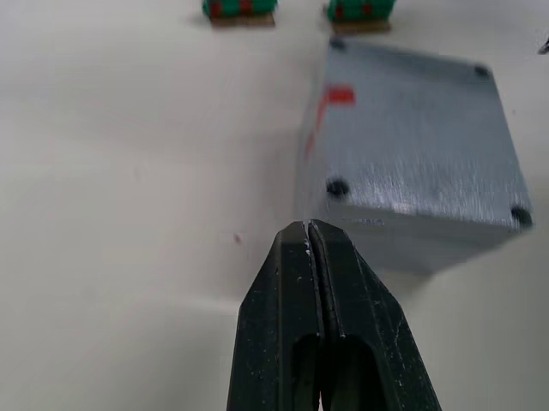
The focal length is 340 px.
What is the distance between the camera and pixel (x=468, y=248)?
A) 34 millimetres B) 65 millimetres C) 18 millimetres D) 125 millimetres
D)
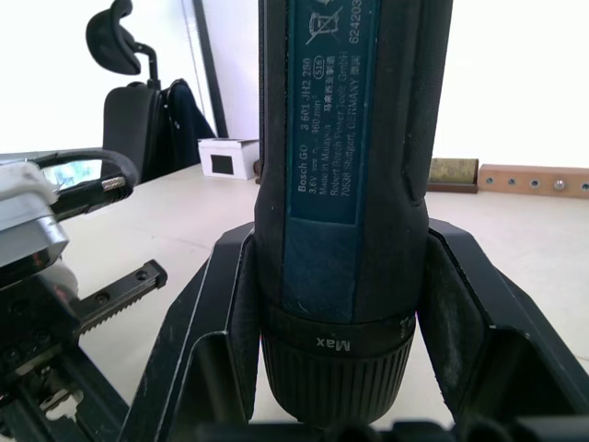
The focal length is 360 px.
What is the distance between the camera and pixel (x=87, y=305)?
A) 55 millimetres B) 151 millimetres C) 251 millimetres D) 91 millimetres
B)
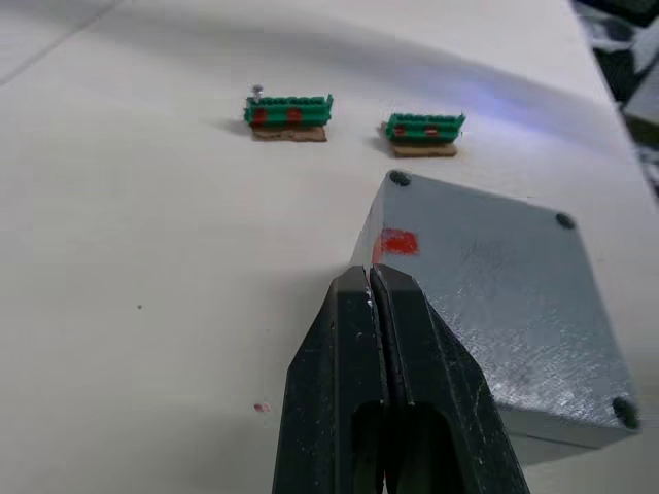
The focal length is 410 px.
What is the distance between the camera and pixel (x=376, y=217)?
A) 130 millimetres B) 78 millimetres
A)
